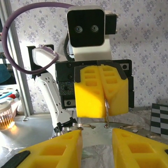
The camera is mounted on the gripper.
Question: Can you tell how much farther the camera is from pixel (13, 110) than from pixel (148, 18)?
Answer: 0.142 m

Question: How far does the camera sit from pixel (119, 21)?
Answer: 0.660 m

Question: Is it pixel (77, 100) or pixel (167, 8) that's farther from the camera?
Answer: pixel (167, 8)

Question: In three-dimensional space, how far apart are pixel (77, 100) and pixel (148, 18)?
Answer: 0.714 m

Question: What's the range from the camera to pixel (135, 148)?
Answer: 0.070 m

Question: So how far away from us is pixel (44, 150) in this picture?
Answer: 0.070 m

